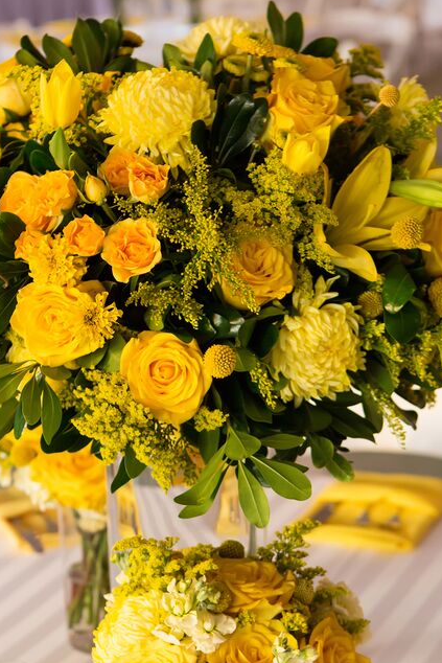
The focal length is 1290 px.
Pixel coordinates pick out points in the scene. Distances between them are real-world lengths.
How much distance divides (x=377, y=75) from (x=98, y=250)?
41 cm

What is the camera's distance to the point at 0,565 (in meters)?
1.92

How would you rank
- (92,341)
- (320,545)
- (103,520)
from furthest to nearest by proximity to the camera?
(320,545)
(103,520)
(92,341)

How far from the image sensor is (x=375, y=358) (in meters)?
1.21

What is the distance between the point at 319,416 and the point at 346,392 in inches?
1.4

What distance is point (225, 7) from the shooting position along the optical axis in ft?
28.3

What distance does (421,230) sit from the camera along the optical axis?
1.13 meters

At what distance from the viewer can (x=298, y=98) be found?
116cm

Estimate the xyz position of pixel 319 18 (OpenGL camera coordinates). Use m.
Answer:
(0.65, 2.08, -8.82)

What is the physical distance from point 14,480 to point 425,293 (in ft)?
2.30

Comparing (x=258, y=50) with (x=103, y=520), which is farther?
(x=103, y=520)

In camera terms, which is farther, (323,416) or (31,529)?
(31,529)

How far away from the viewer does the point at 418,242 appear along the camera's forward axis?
1.12 metres

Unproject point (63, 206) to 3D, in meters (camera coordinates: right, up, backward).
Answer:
(-0.13, 0.11, -1.11)

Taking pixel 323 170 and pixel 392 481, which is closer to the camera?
pixel 323 170

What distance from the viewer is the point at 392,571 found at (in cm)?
187

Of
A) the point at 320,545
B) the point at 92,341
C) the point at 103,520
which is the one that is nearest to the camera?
the point at 92,341

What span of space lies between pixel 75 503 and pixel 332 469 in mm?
467

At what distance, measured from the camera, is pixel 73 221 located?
3.61ft

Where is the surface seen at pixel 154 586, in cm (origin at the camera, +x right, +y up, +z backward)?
(-6, -21, -106)

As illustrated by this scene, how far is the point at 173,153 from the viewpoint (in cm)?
113

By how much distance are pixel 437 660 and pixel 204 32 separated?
2.80 ft

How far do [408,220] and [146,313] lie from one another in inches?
9.4
